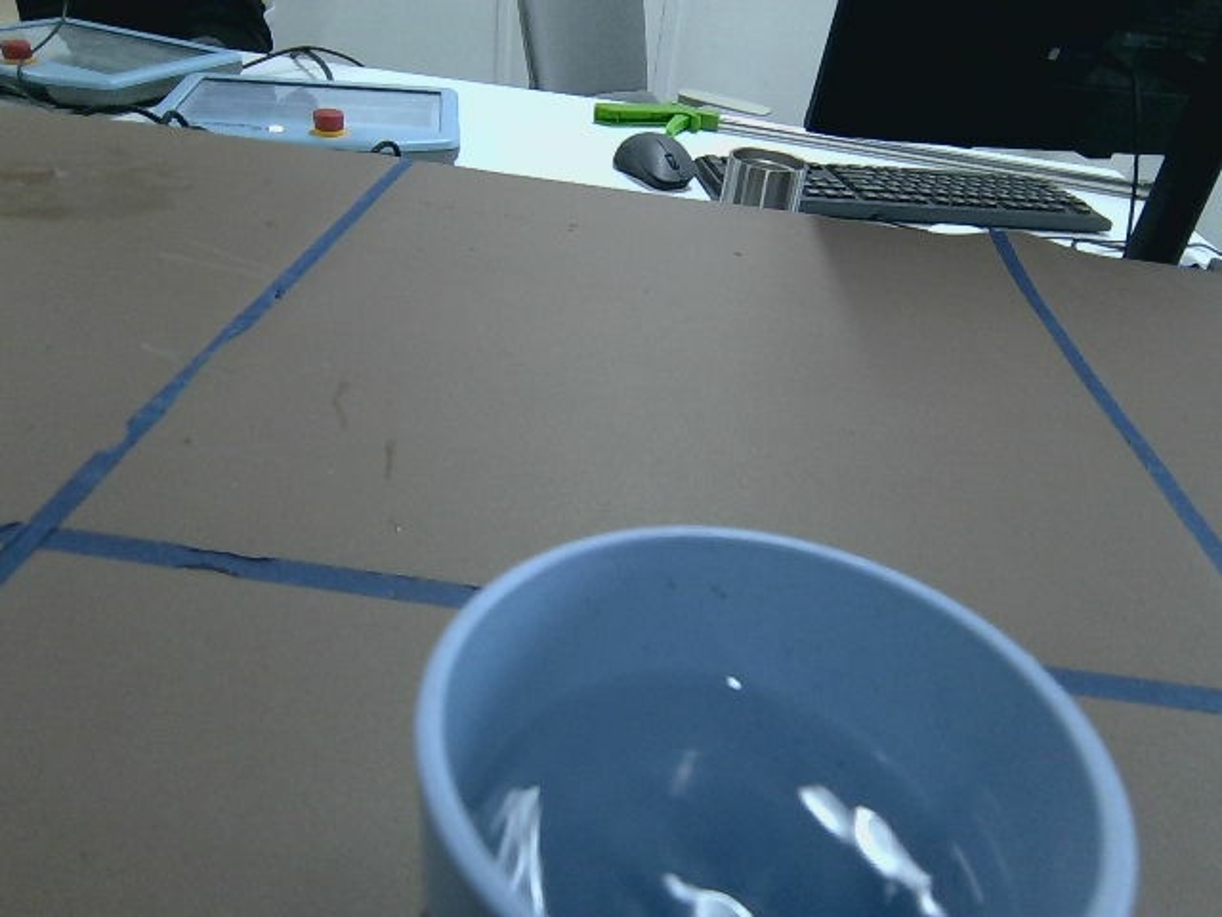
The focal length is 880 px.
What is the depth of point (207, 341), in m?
0.378
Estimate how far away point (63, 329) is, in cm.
37.2
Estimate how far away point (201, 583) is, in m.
0.260
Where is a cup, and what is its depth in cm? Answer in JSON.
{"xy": [760, 176], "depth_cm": 61.9}
